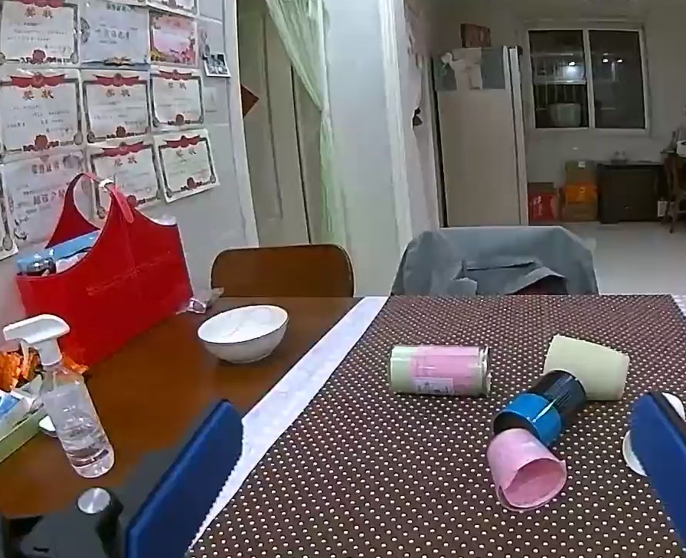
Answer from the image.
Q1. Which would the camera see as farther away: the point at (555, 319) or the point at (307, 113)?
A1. point at (307, 113)

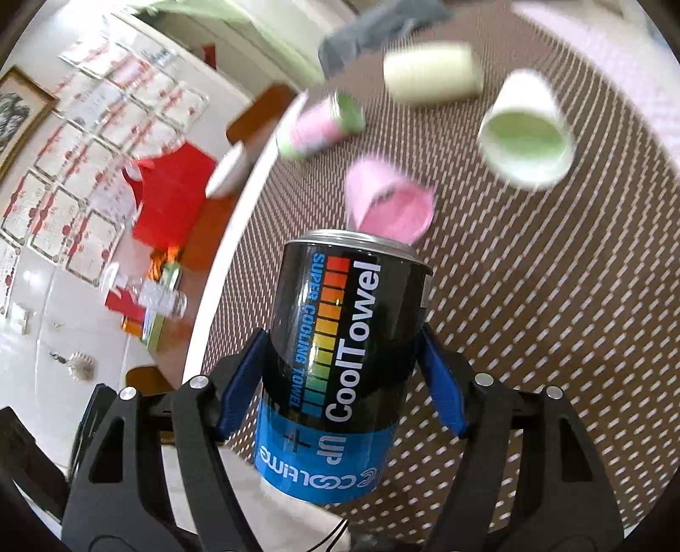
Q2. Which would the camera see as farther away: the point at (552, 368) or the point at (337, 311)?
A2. point at (552, 368)

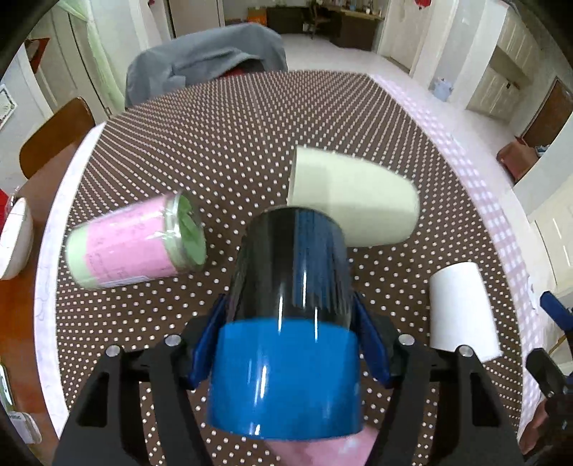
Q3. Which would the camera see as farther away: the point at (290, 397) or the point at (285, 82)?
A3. point at (285, 82)

